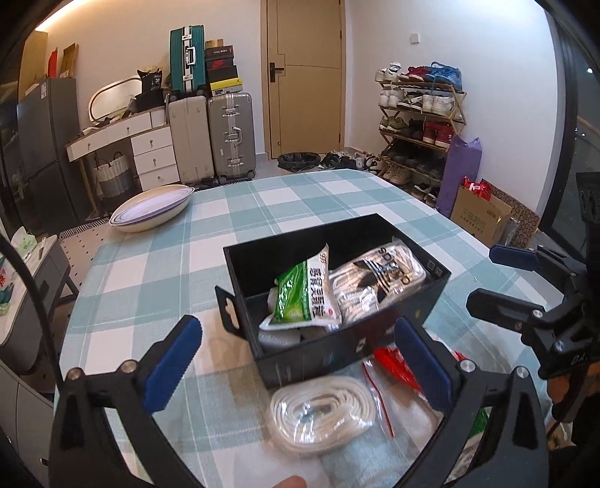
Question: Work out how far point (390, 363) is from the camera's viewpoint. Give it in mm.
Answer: about 168 mm

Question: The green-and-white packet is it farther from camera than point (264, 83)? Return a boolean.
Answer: false

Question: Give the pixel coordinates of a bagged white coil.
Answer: (323, 413)

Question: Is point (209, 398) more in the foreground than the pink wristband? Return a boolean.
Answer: I can't spot any pink wristband.

